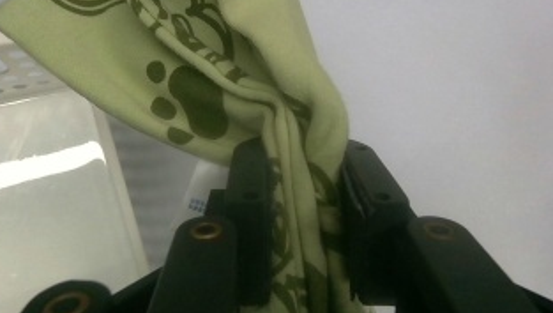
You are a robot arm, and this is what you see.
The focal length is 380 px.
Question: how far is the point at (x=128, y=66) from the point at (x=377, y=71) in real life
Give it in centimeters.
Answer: Looks like 28.3 cm.

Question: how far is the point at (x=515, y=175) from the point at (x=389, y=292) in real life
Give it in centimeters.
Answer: Looks like 37.6 cm.

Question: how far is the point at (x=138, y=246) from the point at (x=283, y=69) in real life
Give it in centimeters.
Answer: Looks like 22.6 cm.

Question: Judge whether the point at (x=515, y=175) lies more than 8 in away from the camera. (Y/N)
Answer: Y

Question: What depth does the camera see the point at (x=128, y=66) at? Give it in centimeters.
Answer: 10.2 cm, roughly.

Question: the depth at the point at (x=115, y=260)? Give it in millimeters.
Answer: About 270 mm.

